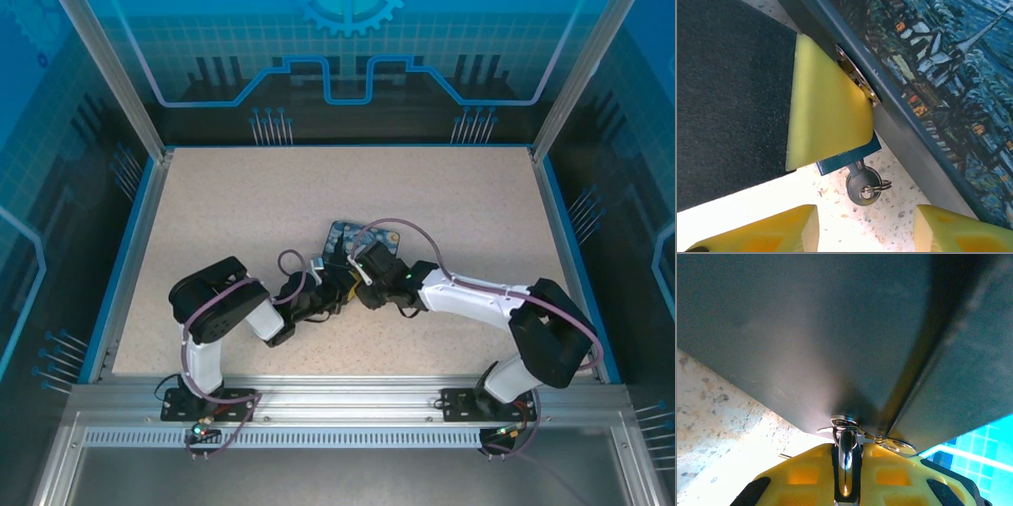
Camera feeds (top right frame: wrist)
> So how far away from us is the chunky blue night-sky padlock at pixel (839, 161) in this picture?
Roughly 0.092 metres
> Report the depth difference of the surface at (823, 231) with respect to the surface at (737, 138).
Roughly 0.090 metres
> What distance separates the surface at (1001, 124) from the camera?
Roughly 0.077 metres
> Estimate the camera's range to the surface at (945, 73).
Roughly 0.077 metres
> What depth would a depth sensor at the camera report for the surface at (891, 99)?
Roughly 0.078 metres
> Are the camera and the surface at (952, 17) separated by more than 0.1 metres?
No
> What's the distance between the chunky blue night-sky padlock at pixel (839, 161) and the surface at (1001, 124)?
Roughly 0.051 metres
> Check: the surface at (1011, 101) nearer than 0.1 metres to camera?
Yes
